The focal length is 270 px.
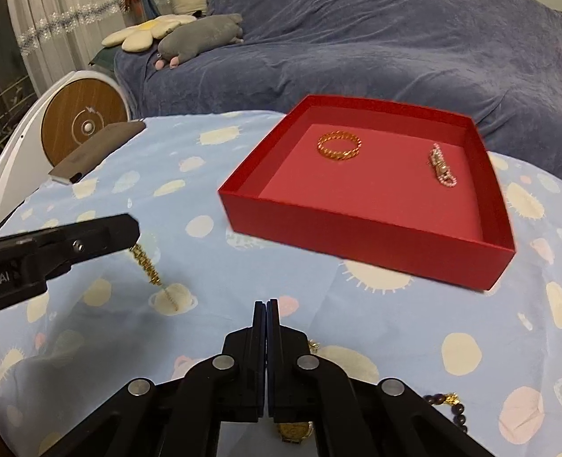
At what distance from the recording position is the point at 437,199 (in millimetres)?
251

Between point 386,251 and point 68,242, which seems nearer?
point 68,242

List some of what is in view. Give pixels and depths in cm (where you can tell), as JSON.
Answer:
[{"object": "brown notebook", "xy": [99, 151], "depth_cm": 43.8}, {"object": "round wooden-faced machine", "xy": [81, 120], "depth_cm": 85.5}, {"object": "gold ring bracelet", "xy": [339, 145]}, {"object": "red tray", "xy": [359, 237], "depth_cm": 19.4}, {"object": "gold watch", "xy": [292, 431], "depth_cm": 12.7}, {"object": "chain", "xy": [146, 265]}]

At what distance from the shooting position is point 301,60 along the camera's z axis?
77.0cm

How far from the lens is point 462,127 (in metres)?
0.294

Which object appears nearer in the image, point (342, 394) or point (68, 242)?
point (342, 394)

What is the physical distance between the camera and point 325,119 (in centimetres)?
38.1

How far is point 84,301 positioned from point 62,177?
34.5cm

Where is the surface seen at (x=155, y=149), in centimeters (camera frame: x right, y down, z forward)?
(-21.0, -13.5, 41.5)

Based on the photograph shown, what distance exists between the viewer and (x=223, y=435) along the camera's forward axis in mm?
132

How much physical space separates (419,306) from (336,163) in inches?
7.72

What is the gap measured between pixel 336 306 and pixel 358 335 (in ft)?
0.092

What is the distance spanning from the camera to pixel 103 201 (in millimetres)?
331

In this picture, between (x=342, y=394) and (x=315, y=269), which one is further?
(x=315, y=269)

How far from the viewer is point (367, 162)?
31.0 centimetres

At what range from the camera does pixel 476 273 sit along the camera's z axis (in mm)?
164

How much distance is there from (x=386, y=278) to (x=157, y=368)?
7.39 inches

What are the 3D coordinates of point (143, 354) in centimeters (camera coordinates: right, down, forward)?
(-10.5, 9.6, 17.4)
